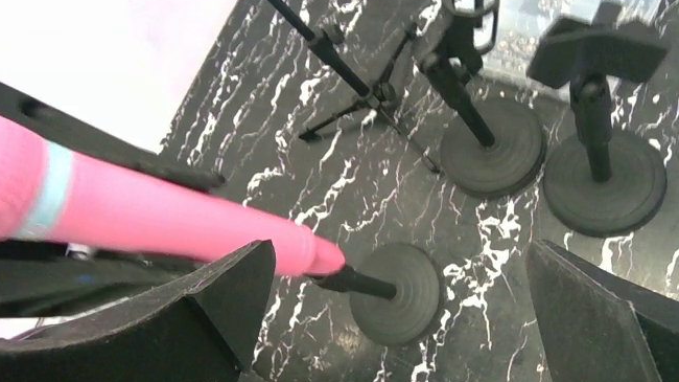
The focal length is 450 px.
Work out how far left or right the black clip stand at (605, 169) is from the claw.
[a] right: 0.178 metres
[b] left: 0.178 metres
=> [a]
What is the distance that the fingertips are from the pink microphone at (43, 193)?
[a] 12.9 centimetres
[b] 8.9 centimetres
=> [a]
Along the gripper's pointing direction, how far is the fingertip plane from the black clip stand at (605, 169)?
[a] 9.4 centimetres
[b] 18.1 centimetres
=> [b]
